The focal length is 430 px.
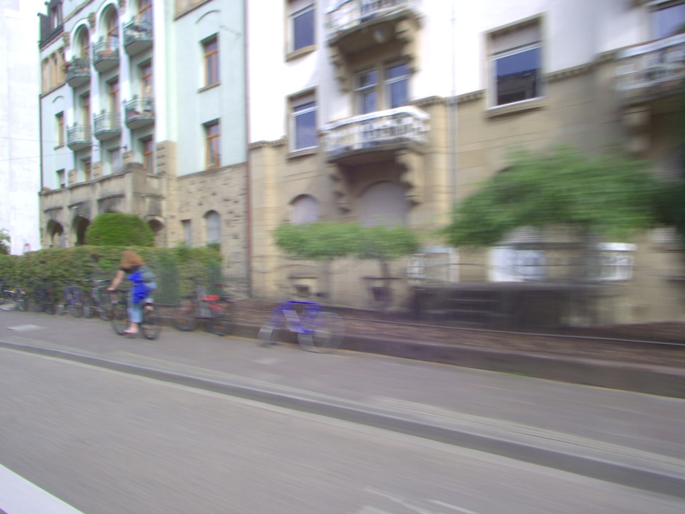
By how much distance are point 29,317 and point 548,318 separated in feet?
44.7

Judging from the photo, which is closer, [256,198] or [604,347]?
[604,347]

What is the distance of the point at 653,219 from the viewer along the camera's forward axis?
5.25 meters

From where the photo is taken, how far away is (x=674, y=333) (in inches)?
249

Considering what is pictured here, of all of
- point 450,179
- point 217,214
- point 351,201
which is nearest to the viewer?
point 450,179

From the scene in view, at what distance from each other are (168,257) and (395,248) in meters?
8.40

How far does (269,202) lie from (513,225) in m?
11.6

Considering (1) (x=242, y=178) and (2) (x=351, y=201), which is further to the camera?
(1) (x=242, y=178)

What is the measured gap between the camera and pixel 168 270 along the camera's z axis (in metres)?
12.1

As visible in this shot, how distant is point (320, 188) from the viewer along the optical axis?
49.2 feet

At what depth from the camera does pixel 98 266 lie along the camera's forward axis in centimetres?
1203

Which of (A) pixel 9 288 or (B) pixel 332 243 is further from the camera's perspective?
(A) pixel 9 288

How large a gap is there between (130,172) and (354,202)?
35.0ft

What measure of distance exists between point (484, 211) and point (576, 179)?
127 centimetres

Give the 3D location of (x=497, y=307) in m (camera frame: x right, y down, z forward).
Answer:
(2.94, 0.92, 7.99)

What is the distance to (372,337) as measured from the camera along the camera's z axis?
21.6 ft

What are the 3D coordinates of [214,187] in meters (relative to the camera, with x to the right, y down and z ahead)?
(-5.43, -2.84, 18.33)

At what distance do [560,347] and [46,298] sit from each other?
45.4 ft

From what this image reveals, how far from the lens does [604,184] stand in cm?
534

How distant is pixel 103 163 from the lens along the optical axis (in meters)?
23.2

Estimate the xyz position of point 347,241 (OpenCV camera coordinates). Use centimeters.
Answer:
(11, -29, 853)

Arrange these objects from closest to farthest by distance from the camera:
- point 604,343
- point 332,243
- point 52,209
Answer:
point 604,343 < point 332,243 < point 52,209

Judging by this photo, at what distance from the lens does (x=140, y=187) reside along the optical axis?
729 inches
